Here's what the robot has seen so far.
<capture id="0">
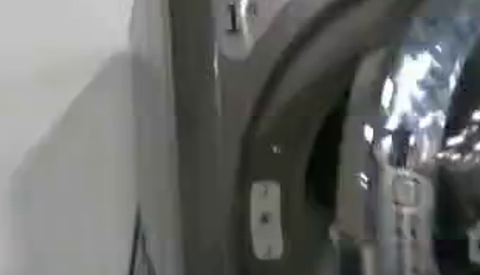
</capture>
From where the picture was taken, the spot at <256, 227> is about 544 millimeters away.
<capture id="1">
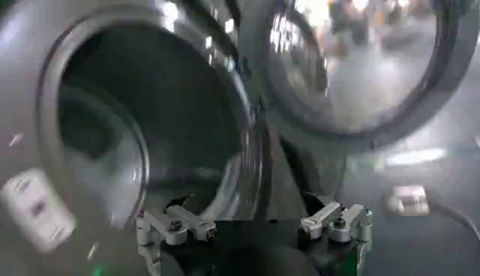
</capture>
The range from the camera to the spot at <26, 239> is 245 millimeters.
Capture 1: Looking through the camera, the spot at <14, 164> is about 251 millimeters away.
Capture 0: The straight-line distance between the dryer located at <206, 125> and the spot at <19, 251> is 677 millimeters.
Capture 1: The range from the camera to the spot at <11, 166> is 248 millimeters.
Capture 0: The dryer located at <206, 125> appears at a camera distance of 554 millimeters.
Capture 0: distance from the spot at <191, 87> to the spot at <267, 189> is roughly 138 millimeters
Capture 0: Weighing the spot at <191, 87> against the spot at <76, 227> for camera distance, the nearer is the spot at <191, 87>.
